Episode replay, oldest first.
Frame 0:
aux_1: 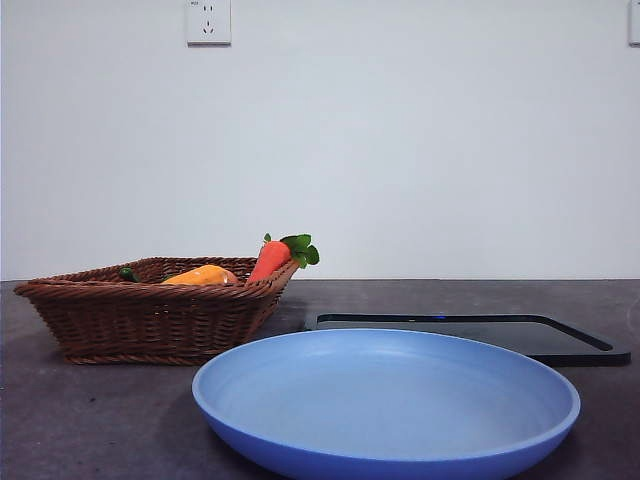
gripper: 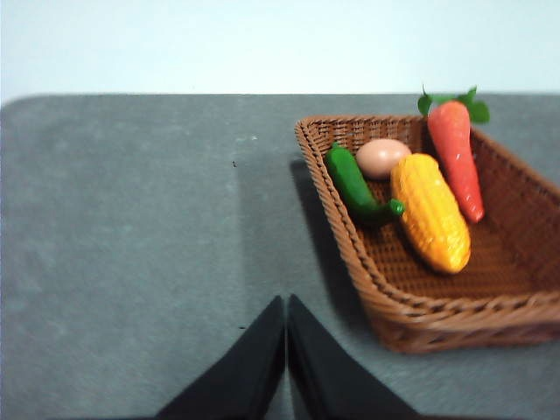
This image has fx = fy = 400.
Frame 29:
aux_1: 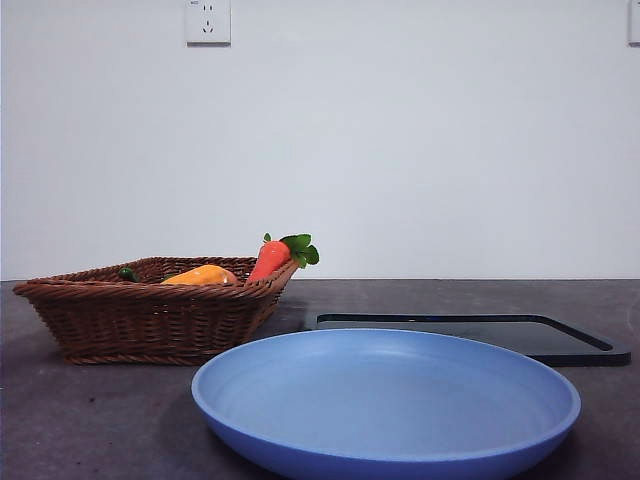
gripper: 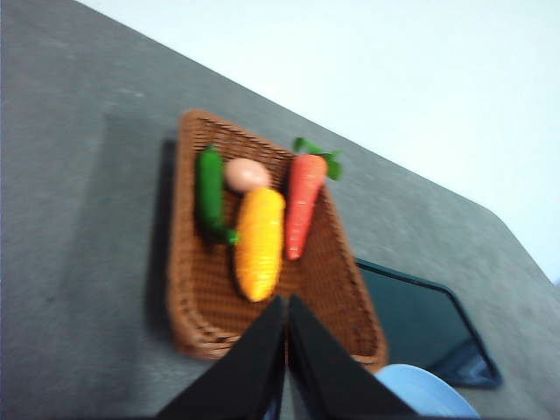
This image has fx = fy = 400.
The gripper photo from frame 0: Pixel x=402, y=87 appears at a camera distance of 76.5cm.
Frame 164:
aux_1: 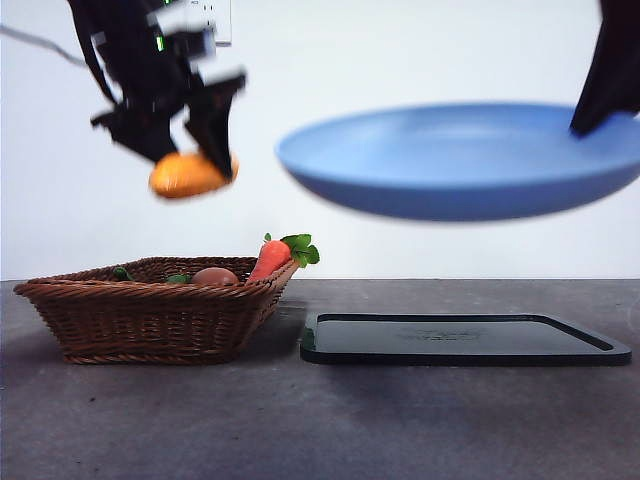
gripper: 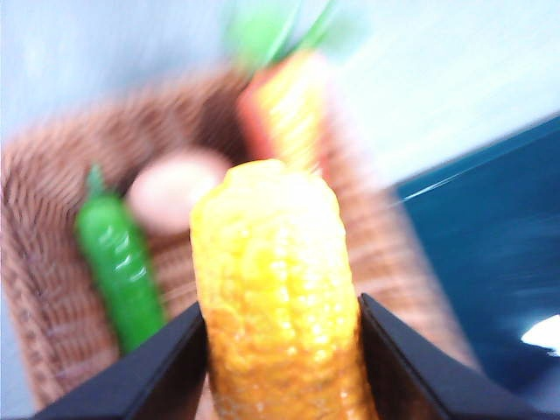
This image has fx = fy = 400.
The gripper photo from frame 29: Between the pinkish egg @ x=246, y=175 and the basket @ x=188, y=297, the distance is 20.8cm.
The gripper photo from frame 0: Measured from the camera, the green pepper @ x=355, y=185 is 36.5cm away.
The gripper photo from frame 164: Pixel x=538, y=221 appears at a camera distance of 28.9cm.
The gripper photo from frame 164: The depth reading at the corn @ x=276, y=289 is 9.1cm.
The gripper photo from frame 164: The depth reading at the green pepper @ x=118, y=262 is 21.9cm.
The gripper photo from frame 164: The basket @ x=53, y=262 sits 21.3cm from the camera.
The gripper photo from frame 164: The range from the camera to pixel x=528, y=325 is 27.0cm.
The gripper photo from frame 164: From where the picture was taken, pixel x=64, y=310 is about 20.7cm away.
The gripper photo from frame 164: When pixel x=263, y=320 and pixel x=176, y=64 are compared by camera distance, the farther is pixel x=176, y=64.
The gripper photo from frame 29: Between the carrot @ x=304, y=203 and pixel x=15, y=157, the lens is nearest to pixel x=15, y=157.
